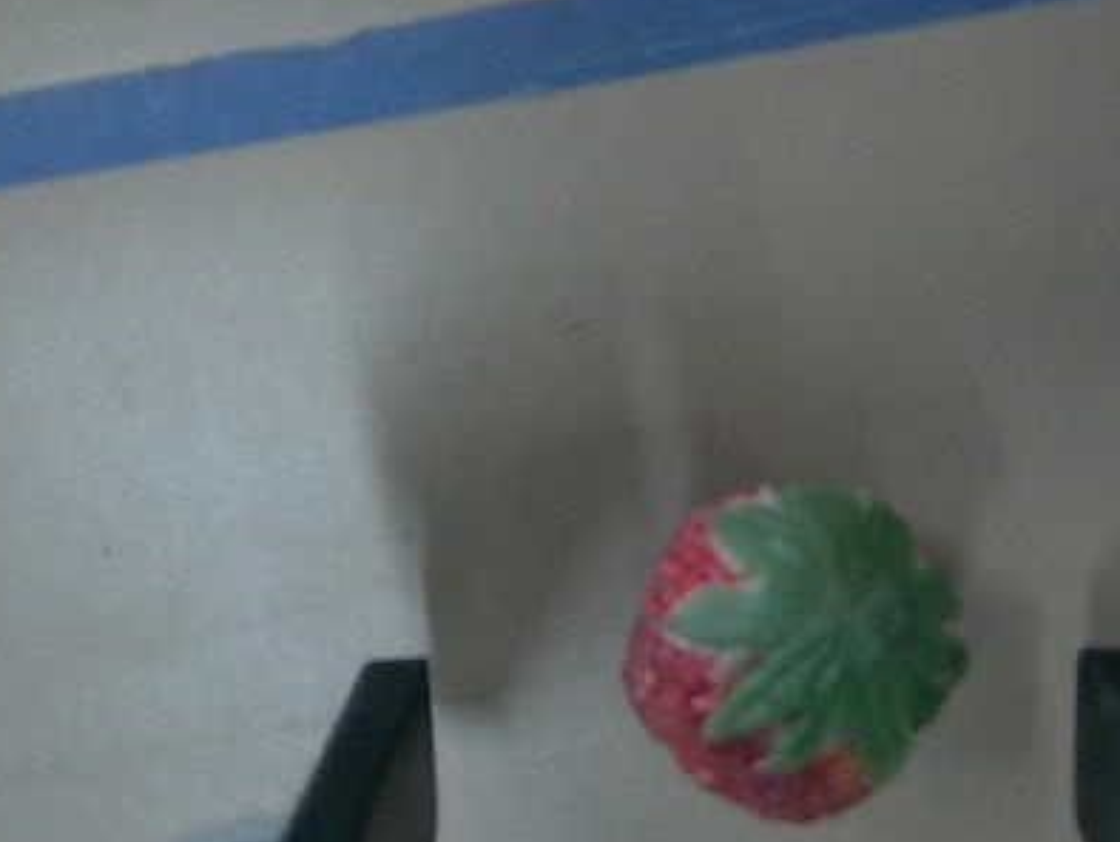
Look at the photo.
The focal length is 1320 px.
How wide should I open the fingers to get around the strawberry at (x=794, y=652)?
2.9 cm
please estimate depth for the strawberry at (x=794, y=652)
12.2 cm
